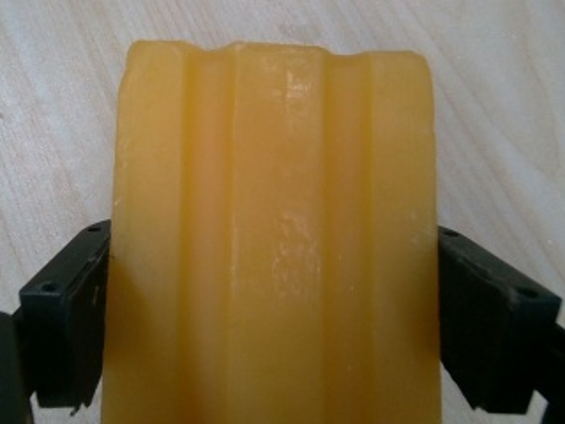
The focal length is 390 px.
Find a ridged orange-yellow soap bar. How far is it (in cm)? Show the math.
Position in the image: (272, 313)
Opposite edges: (113, 233), (435, 233)
Span in the image = 435 − 113 = 322 px
True span ≈ 6.7 cm
Distance from the camera = focal length × true span / span in the image = 390 × 6.7 / 322 = 8.1 cm
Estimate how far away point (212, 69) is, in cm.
8.2
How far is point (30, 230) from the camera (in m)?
0.11
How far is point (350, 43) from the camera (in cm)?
12.1
